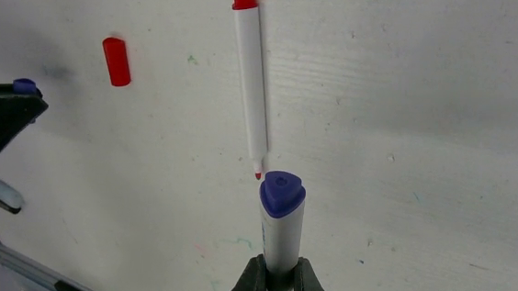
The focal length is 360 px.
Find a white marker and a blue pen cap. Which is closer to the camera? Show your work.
White marker: at (246, 13), depth ~ 17.6 cm
Blue pen cap: at (281, 187), depth ~ 11.3 cm
Compare the depths: 11.3 < 17.6
Answer: blue pen cap
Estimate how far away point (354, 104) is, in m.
0.186
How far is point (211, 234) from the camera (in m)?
0.313
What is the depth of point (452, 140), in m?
0.173
